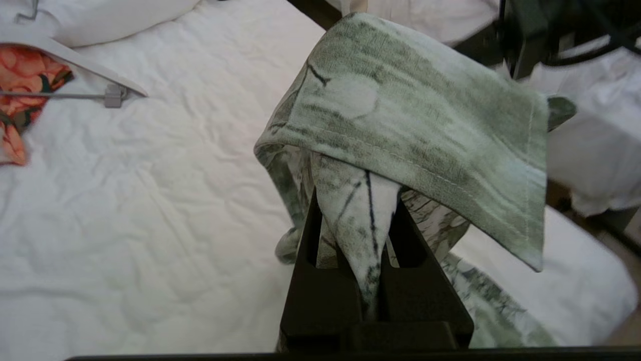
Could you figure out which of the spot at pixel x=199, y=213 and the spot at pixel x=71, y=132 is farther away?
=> The spot at pixel x=71, y=132
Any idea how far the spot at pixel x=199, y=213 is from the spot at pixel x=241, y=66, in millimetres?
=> Approx. 397 mm
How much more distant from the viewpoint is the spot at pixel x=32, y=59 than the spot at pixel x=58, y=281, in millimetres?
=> Approx. 251 mm
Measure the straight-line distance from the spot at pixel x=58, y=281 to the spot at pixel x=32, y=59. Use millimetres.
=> Approx. 543 mm
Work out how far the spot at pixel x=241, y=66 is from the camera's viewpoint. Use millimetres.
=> Approx. 752 mm
